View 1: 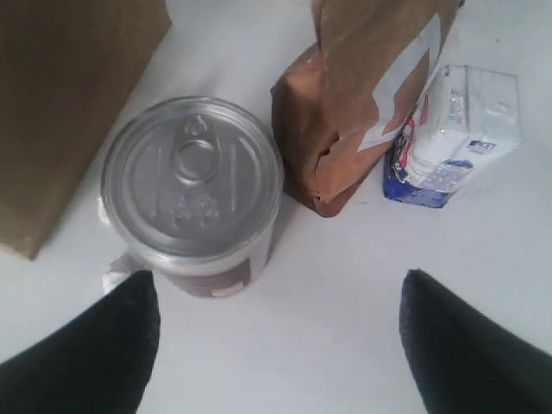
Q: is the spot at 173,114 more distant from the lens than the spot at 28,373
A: Yes.
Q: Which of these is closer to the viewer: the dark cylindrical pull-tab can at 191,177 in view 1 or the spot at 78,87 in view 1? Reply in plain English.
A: The dark cylindrical pull-tab can at 191,177 in view 1.
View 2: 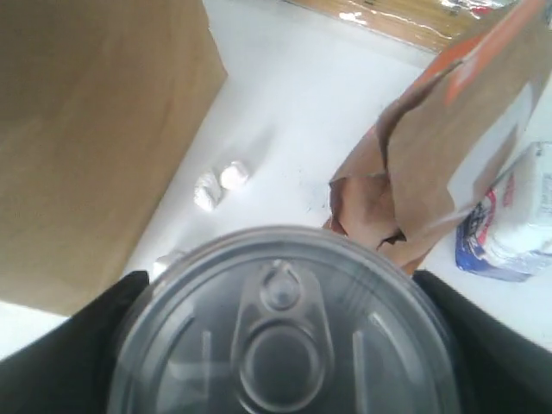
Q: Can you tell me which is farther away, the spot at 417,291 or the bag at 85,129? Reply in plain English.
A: The more distant is the bag at 85,129.
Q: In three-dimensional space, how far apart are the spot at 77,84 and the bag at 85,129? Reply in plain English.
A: Best guess: 0.023 metres.
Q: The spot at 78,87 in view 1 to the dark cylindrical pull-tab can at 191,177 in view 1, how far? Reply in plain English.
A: Just about 0.114 metres.
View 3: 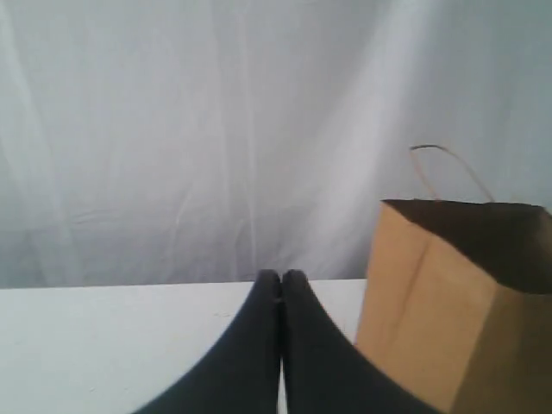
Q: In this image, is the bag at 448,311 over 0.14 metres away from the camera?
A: Yes.
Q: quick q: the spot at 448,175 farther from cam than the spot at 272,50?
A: Yes.
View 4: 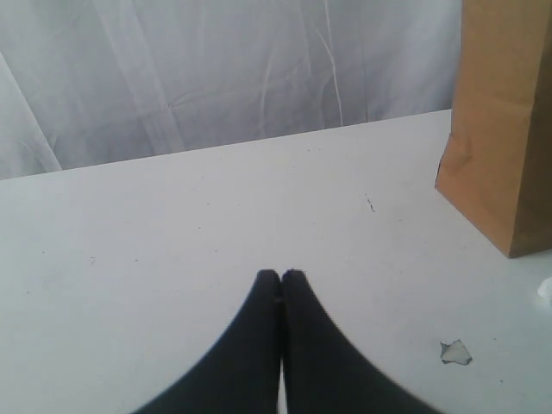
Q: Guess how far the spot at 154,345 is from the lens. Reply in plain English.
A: Its depth is about 0.337 metres.
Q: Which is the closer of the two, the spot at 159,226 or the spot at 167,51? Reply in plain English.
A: The nearer one is the spot at 159,226.
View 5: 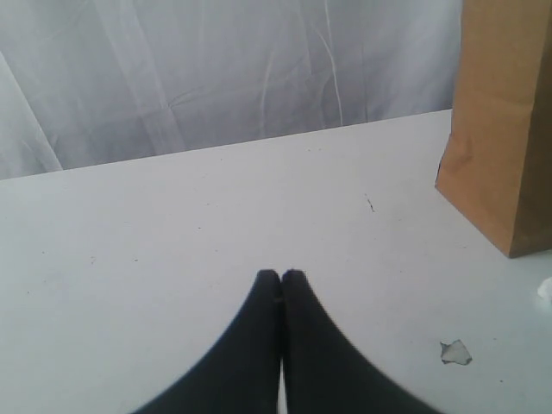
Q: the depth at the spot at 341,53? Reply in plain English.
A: About 0.692 metres from the camera.
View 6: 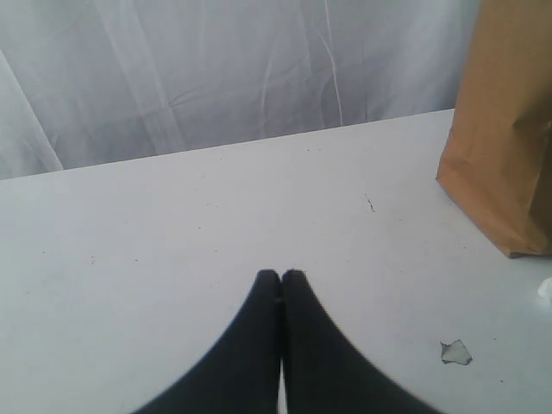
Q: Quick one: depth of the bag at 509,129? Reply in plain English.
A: It's about 0.335 metres away.
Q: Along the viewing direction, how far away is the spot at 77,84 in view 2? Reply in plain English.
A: Its depth is about 0.170 metres.
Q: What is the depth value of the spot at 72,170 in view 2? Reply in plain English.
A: About 0.190 metres.
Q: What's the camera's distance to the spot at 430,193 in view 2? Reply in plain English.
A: Its depth is about 0.172 metres.
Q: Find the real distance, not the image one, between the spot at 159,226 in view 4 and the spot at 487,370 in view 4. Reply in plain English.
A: Somewhere around 0.370 metres.
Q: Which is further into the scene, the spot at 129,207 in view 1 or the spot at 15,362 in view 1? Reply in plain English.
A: The spot at 129,207 in view 1 is farther.
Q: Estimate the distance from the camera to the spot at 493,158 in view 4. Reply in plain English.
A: I'd estimate 0.345 metres.
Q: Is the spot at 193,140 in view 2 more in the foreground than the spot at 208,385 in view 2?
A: No.
